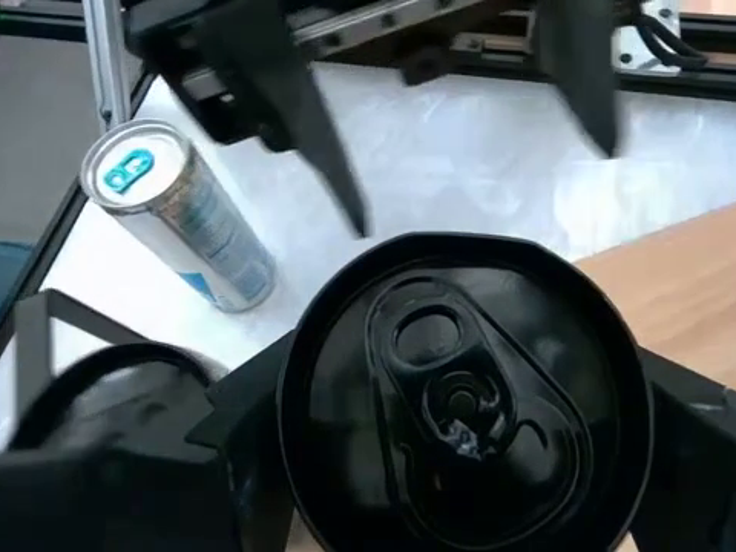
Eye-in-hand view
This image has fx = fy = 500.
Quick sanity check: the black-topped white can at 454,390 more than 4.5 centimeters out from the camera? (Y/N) Y
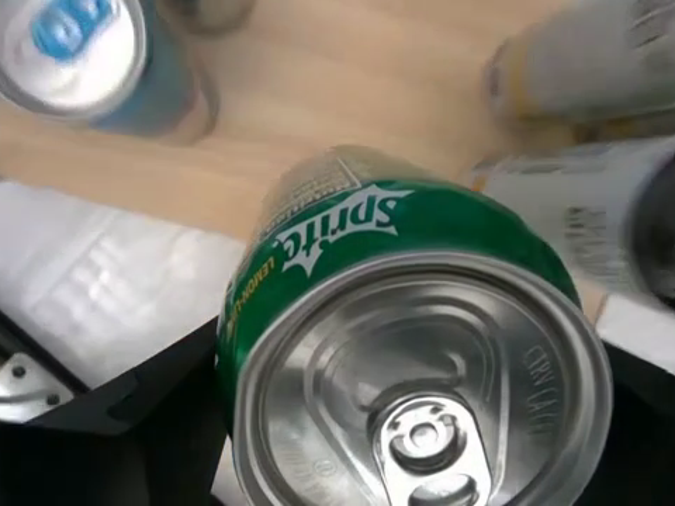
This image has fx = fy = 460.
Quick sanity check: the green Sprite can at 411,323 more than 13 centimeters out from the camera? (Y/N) N
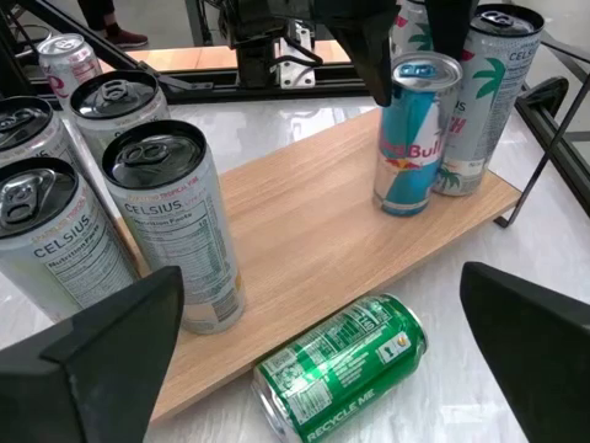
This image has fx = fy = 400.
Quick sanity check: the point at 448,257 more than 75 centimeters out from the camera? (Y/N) N
